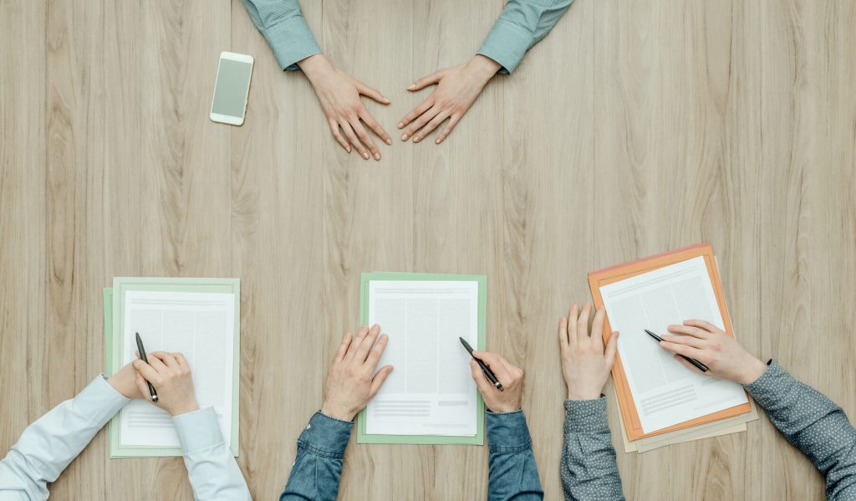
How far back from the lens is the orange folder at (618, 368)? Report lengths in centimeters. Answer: The distance between the lens and the orange folder at (618, 368) is 141.5 centimeters.
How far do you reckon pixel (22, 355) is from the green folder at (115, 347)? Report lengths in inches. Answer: Pixel (22, 355) and the green folder at (115, 347) are 7.3 inches apart.
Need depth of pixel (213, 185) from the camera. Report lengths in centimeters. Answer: In this image, the depth of pixel (213, 185) is roughly 142.2 centimeters.
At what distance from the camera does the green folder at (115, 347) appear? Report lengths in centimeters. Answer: Seen from the camera, the green folder at (115, 347) lies at a depth of 141.3 centimeters.
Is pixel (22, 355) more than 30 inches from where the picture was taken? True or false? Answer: true
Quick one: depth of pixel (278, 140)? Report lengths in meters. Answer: Looking through the camera, pixel (278, 140) is about 1.421 meters away.
